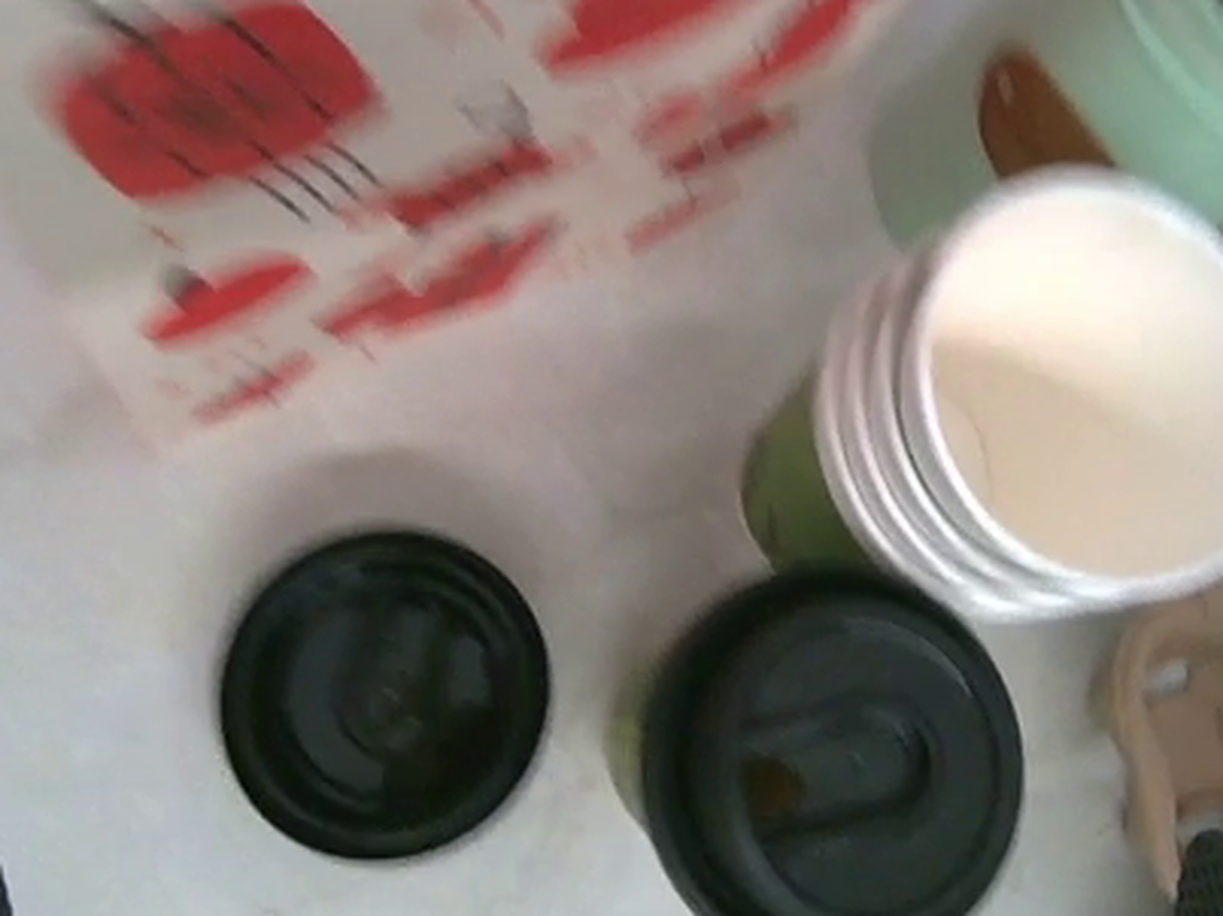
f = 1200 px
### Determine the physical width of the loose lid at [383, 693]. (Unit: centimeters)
8.8 centimeters

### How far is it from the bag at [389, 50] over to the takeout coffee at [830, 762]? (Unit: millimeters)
168 millimeters

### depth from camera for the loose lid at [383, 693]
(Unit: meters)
0.337 meters

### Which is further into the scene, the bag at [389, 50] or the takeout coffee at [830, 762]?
the takeout coffee

